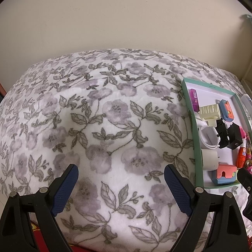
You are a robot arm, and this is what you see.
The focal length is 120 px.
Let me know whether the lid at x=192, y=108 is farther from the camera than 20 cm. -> yes
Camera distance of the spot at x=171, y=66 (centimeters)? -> From the viewpoint of this photo, the spot at x=171, y=66 is 38.0 cm away.
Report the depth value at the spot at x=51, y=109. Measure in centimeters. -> Judging by eye, the spot at x=51, y=109 is 29.5 cm from the camera.
